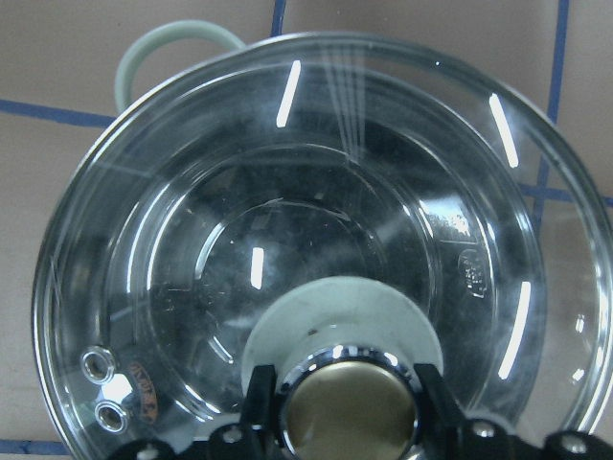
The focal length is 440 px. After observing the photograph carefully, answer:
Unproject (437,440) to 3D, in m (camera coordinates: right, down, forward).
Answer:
(0.036, 0.060, 0.127)

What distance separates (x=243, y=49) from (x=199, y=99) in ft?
0.088

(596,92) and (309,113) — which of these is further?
(596,92)

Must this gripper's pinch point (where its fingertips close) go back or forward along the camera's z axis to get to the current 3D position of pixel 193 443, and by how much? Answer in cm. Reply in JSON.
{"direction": "back", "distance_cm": 4.7}

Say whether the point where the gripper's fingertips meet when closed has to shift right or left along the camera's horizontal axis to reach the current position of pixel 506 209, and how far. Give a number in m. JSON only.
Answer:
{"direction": "right", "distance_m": 0.070}

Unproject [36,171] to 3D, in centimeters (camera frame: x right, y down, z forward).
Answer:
(-19.3, -4.1, 31.2)

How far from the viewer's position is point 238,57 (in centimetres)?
17.7

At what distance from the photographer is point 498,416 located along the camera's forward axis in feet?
0.638

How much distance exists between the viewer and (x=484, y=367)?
195mm

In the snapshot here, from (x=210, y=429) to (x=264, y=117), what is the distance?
13.9cm

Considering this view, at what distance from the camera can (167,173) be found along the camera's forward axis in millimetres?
191

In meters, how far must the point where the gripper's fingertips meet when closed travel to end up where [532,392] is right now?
0.092

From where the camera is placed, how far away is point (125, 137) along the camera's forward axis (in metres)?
0.180

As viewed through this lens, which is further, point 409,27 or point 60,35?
point 409,27

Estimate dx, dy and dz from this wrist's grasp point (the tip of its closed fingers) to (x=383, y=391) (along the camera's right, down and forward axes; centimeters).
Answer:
(0.9, -1.1, -3.2)

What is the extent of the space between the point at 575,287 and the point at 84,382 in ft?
0.696

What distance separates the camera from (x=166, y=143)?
18.5cm

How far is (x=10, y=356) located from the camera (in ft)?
1.026

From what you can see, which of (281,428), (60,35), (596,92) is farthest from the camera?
(596,92)

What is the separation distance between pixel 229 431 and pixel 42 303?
11.7cm

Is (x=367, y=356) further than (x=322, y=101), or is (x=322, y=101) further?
(x=322, y=101)

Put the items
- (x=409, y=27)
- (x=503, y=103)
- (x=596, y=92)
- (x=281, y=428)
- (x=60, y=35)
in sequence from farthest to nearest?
(x=596, y=92) > (x=409, y=27) > (x=60, y=35) > (x=503, y=103) > (x=281, y=428)

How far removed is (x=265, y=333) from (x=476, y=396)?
0.104 m

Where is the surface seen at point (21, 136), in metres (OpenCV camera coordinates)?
(-0.203, -0.065, 0.309)

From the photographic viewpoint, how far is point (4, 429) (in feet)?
1.028

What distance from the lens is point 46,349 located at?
0.602 ft

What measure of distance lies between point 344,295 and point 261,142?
0.077 metres
